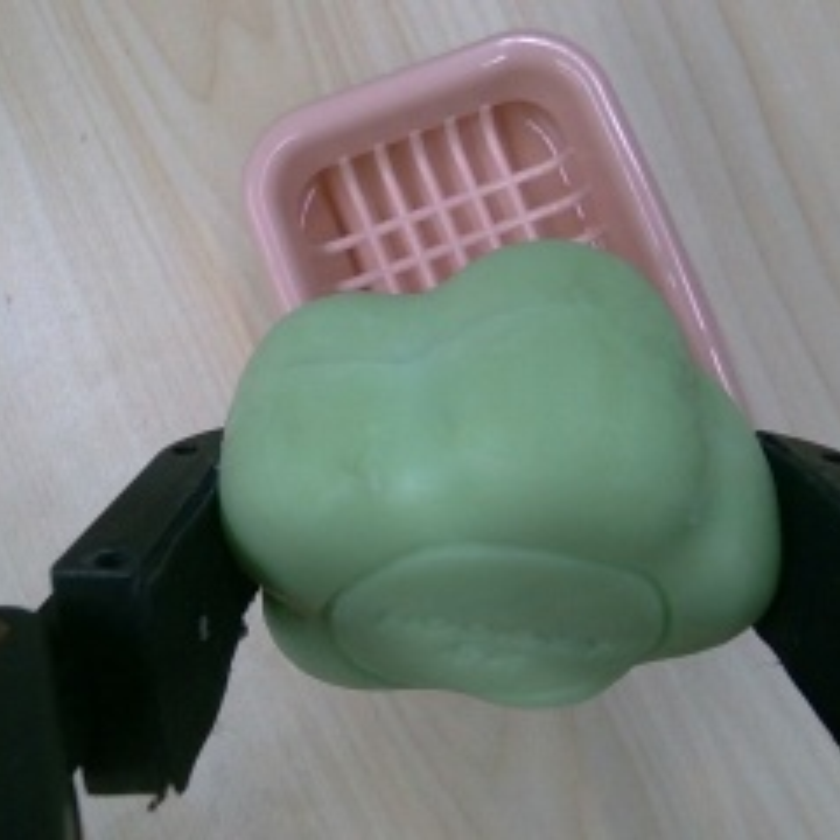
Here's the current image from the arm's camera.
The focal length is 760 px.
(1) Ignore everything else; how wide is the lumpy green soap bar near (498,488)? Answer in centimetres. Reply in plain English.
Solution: From the image, the width of the lumpy green soap bar near (498,488) is estimated at 5.6 cm.
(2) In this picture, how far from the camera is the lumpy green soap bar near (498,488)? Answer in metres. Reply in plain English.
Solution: The camera sees the lumpy green soap bar near (498,488) at a depth of 0.067 m.
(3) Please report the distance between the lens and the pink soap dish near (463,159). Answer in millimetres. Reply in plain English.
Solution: The distance between the lens and the pink soap dish near (463,159) is 175 mm.
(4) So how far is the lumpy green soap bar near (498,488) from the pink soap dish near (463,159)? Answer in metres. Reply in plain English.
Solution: The straight-line distance between the lumpy green soap bar near (498,488) and the pink soap dish near (463,159) is 0.126 m.
